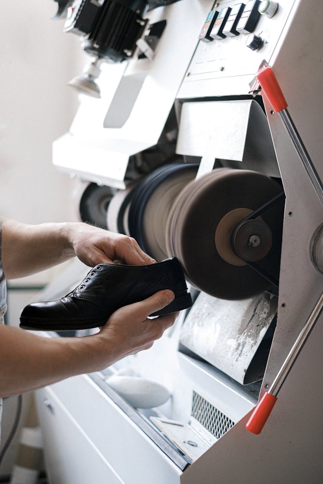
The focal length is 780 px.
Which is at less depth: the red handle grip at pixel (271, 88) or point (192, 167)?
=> red handle grip at pixel (271, 88)
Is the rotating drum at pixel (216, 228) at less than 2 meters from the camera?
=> Yes
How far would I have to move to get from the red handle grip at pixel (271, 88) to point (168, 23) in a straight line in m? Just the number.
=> 0.6
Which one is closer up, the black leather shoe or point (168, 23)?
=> black leather shoe
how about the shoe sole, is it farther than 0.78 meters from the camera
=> Yes
